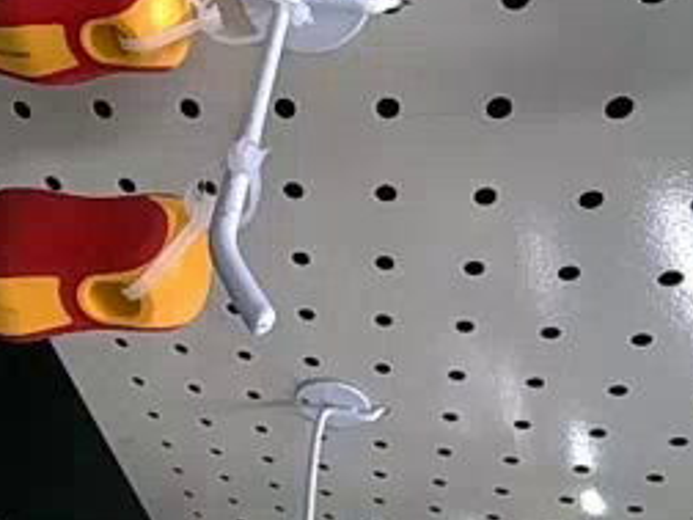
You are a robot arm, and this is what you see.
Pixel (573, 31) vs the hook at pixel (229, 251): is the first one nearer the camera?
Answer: no
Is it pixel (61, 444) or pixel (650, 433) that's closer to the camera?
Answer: pixel (650, 433)
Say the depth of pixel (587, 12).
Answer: approximately 148 millimetres
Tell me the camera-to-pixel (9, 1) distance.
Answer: approximately 127 millimetres
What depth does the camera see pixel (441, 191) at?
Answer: approximately 185 millimetres
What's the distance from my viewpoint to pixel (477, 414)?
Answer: approximately 260 millimetres
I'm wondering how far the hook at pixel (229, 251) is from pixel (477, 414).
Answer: approximately 201 millimetres
